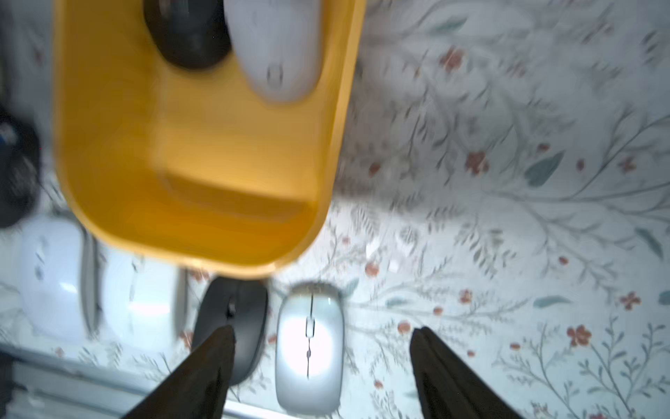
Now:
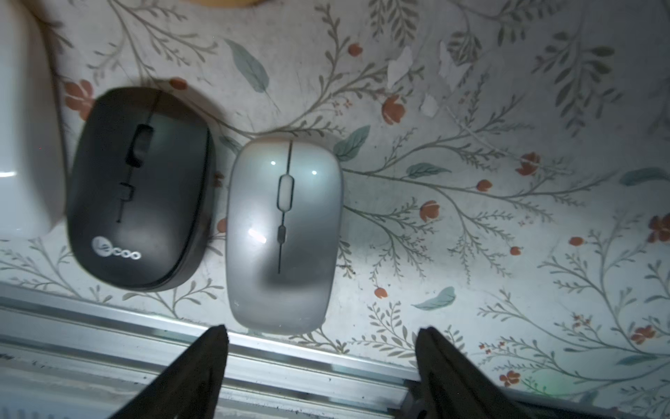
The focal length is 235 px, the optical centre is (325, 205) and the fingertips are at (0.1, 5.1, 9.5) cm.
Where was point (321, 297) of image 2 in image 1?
[335, 390]
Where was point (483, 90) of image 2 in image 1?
[425, 255]
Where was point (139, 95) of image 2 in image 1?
[231, 280]
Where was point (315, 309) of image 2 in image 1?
[332, 398]
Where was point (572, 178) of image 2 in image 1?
[499, 303]
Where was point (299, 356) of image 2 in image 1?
out of view
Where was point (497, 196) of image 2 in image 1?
[449, 316]
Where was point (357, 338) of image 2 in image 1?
[365, 418]
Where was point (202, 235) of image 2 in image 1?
[262, 347]
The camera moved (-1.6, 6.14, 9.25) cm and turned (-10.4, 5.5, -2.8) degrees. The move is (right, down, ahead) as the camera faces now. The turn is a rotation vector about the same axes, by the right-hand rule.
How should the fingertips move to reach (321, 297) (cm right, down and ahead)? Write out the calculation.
Match in image 1: (335, 390)
Lens distortion: small, but non-square pixels can throw off triangulation
Depth ≈ 13.1 cm
Right of the camera ≈ -0.2 cm
Down from the camera ≈ 4.8 cm
Offset = (right, down, depth) − fingertips = (-0.2, 4.8, 13.1) − (0.1, 5.1, 9.5) = (-0.3, -0.3, 3.6) cm
If I closed now, would that point be between the fingertips? no
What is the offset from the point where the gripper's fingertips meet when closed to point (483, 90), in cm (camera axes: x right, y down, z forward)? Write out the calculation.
Match in image 1: (425, 255)
Lens distortion: small, but non-square pixels can throw off triangulation
Depth ≈ 12.0 cm
Right of the camera ≈ 8.1 cm
Down from the camera ≈ -5.5 cm
Offset = (right, down, depth) − fingertips = (8.1, -5.5, 12.0) − (0.1, 5.1, 9.5) = (8.0, -10.6, 2.5) cm
If I closed now, would that point be between the fingertips? no
